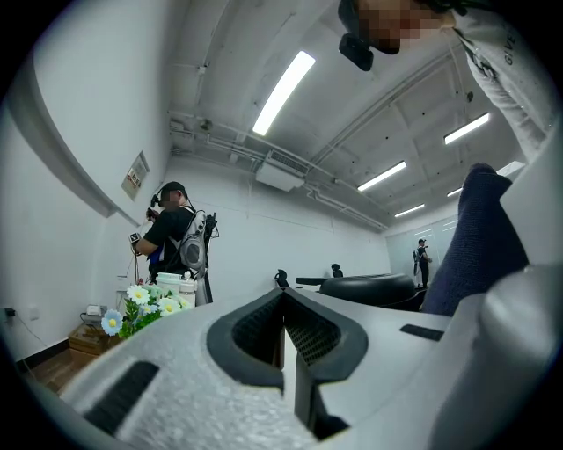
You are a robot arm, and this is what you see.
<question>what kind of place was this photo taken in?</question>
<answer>it's an indoor room with white walls and long lights on the ceiling.</answer>
<question>Where along the depth axis is the spot at pixel column 205, row 192, counting from the camera? Report lengths in meters.</question>
<answer>In this image, the depth of the spot at pixel column 205, row 192 is roughly 2.35 meters.</answer>
<question>Which one's nearer, the spot at pixel column 371, row 202 or the spot at pixel column 187, row 166?</question>
<answer>Between the spot at pixel column 371, row 202 and the spot at pixel column 187, row 166, the one closer to the camera is the spot at pixel column 187, row 166.</answer>
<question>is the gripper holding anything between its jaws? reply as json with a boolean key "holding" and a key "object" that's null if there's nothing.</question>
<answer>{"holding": false, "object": null}</answer>
<question>What's the range from the camera to the spot at column 366, row 288? Report lengths in meters.</question>
<answer>Looking through the camera, the spot at column 366, row 288 is about 0.09 meters away.</answer>
<question>Work out how far the spot at pixel column 231, row 236 is from the camera's viewpoint. Report lengths in meters.</question>
<answer>From the viewpoint of this photo, the spot at pixel column 231, row 236 is 2.38 meters away.</answer>
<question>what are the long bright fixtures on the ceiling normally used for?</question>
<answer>they're used to light up the room.</answer>
